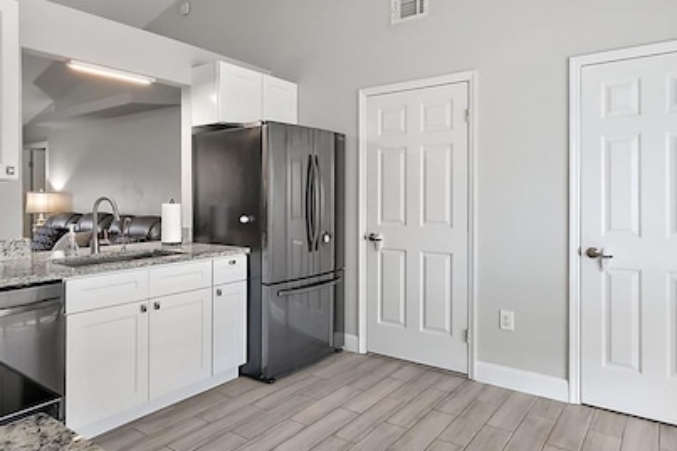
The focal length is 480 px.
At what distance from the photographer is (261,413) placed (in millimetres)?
2860

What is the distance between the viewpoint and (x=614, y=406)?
3.01 metres

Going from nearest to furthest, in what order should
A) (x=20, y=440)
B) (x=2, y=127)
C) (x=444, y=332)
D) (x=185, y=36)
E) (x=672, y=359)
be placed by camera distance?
(x=20, y=440), (x=2, y=127), (x=672, y=359), (x=444, y=332), (x=185, y=36)

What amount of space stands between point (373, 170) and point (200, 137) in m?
1.39

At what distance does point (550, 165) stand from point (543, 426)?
154 cm

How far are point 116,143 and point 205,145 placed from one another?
8.03ft

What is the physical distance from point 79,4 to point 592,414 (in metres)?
5.25

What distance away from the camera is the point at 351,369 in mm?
3607

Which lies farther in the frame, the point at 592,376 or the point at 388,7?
the point at 388,7

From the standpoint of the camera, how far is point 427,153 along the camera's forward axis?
3.58 meters

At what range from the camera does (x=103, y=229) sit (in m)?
4.83

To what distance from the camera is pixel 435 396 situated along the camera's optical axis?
3.18 meters

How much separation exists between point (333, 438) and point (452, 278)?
1.46 metres

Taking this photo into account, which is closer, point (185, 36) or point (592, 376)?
point (592, 376)

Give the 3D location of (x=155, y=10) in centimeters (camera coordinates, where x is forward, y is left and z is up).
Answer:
(474, 192, 224)

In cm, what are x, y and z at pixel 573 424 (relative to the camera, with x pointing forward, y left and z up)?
(284, -131, -111)

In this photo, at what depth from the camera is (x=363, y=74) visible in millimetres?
3811

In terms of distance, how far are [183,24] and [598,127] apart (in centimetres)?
387

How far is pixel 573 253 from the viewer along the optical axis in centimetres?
306

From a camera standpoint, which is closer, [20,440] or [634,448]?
[20,440]

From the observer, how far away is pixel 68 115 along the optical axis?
5.44m

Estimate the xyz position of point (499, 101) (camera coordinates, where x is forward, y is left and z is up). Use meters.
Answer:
(3.25, -1.08, 0.84)

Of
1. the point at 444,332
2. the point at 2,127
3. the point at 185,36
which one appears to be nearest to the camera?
the point at 2,127
